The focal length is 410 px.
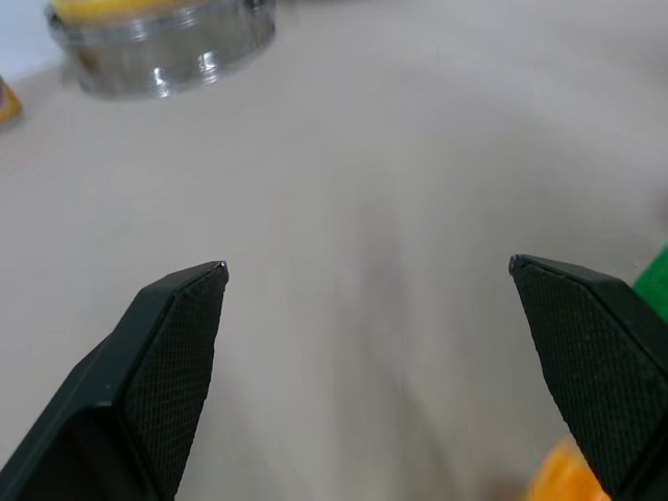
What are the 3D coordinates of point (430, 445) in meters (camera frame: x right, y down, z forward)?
(0.031, 0.063, 0.132)

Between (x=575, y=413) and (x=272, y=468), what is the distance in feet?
0.301

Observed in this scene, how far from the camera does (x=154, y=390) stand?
63 millimetres

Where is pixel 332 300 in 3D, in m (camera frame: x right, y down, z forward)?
(-0.001, 0.020, 0.175)

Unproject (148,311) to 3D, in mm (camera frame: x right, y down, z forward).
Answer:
(-31, 10, 69)

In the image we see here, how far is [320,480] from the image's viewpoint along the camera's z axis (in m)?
0.126

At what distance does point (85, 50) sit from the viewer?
340mm

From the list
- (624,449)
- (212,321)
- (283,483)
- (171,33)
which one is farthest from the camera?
(171,33)

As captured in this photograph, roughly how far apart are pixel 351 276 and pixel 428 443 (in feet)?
0.249

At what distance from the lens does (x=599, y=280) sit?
7.5cm

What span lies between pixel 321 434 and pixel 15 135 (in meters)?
0.364

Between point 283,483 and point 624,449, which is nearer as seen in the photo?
point 624,449

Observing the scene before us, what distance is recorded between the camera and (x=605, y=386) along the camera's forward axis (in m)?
0.067

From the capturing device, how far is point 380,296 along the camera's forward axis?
0.173 meters

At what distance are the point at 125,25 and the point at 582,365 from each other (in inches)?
15.29

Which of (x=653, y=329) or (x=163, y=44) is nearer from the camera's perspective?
(x=653, y=329)

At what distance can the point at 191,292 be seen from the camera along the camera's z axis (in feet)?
0.257

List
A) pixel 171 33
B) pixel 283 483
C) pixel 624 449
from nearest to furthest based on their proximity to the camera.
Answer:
pixel 624 449 → pixel 283 483 → pixel 171 33

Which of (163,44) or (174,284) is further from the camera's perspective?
(163,44)

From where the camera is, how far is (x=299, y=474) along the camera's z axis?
0.127 m

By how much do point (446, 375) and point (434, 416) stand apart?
15 millimetres

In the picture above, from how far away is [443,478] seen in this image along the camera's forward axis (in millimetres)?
125

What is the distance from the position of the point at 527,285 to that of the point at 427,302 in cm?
7.4
